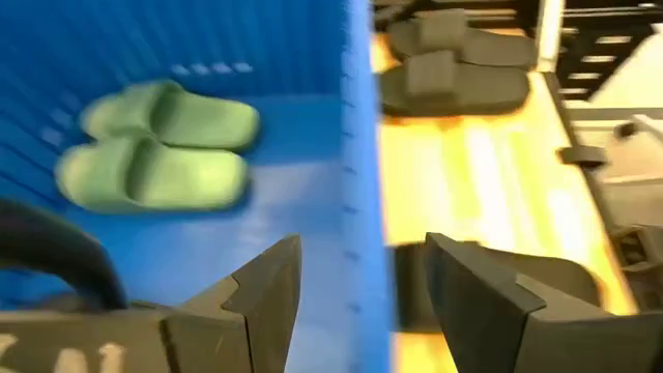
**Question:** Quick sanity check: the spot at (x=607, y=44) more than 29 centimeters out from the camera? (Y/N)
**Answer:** Y

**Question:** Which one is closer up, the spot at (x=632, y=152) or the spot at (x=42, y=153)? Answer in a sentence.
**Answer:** Of the two, the spot at (x=632, y=152) and the spot at (x=42, y=153), the one nearest the camera is the spot at (x=42, y=153).

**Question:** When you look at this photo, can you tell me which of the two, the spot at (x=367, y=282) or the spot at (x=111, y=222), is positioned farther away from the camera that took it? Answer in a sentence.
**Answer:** Of the spot at (x=367, y=282) and the spot at (x=111, y=222), the one sitting further away is the spot at (x=111, y=222).

